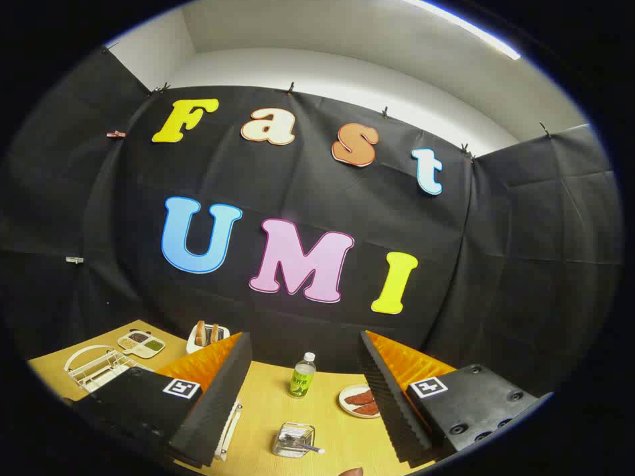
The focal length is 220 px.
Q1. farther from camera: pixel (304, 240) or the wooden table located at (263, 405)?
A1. pixel (304, 240)

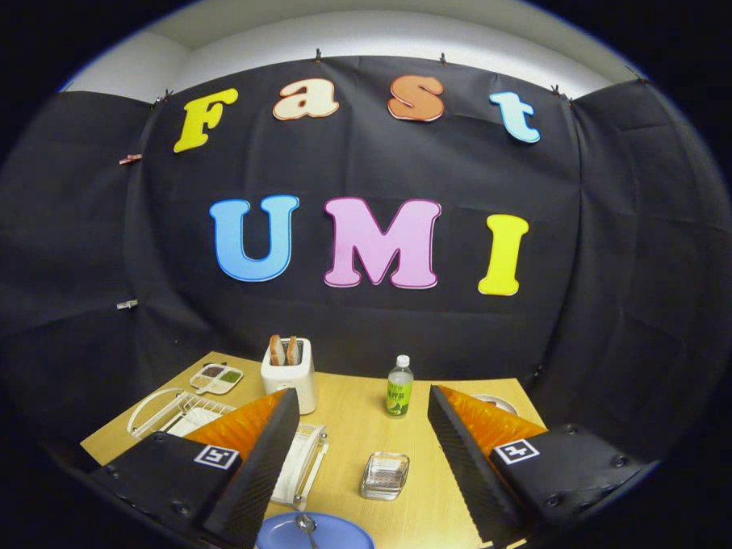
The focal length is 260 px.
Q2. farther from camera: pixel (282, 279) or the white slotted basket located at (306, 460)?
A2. pixel (282, 279)

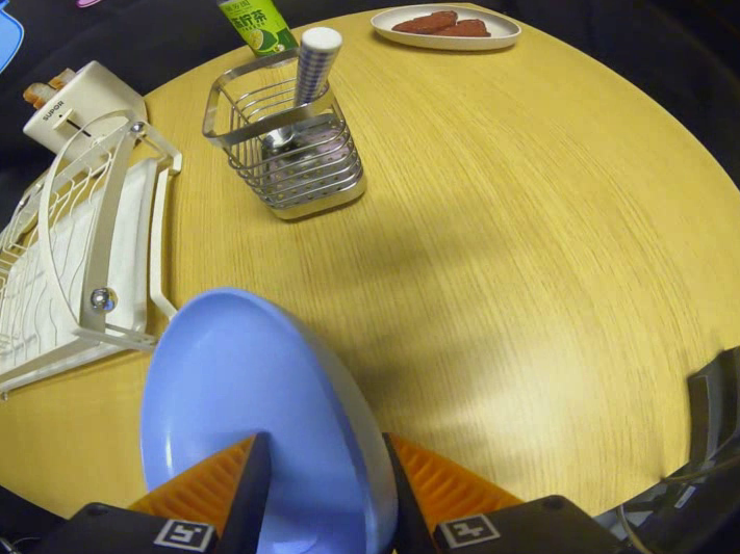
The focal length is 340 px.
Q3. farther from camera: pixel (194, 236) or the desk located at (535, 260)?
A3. pixel (194, 236)

